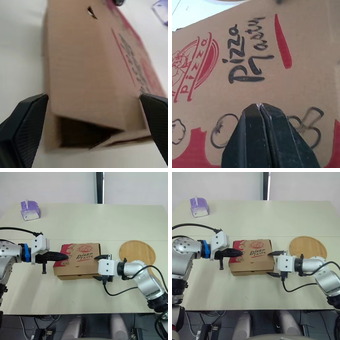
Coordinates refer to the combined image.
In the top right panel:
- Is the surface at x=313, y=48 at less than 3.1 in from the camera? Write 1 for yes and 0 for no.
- 0
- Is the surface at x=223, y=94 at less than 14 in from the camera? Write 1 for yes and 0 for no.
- 1
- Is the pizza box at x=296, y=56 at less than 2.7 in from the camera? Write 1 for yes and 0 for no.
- 0
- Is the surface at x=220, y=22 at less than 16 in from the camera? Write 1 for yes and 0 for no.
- 1
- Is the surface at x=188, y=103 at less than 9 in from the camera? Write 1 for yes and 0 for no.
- 1
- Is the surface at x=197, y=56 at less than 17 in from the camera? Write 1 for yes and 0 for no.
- 1
